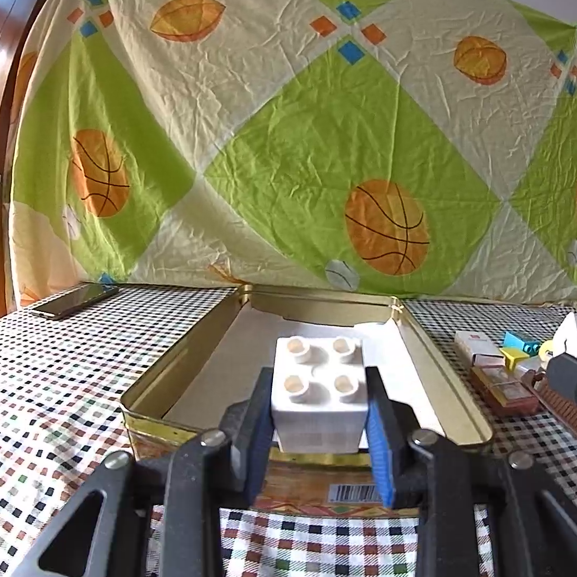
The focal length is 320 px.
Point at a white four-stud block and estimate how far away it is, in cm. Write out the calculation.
Location: (319, 393)
Opposite edges: (271, 396), (366, 394)
Size in pixels = sqrt((366 - 271)**2 + (396 - 394)**2) = 95 px
Physical size ~ 3.0 cm
Depth = focal length * physical size / size in pixels = 320 * 3.0 / 95 = 10.1 cm
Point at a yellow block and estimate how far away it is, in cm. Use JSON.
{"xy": [513, 356], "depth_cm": 30.0}
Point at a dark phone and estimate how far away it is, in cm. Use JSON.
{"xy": [75, 300], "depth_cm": 39.7}
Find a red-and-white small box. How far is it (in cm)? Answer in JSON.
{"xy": [473, 343], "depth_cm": 33.2}
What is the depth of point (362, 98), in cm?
46.3
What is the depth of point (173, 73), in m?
0.410
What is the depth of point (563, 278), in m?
0.584
